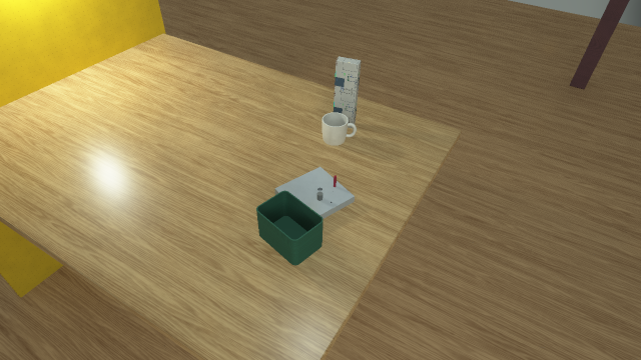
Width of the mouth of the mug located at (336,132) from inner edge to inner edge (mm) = 76
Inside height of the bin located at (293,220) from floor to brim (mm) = 89
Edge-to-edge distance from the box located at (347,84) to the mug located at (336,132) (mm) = 37
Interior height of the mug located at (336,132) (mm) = 72
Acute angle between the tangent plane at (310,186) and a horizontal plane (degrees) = 0
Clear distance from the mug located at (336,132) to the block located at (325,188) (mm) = 131
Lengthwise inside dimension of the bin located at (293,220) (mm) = 137
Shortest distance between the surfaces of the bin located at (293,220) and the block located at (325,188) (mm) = 8
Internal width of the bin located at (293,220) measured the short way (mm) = 93
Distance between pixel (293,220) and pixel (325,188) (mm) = 133
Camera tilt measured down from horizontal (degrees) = 42
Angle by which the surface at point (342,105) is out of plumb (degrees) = 0
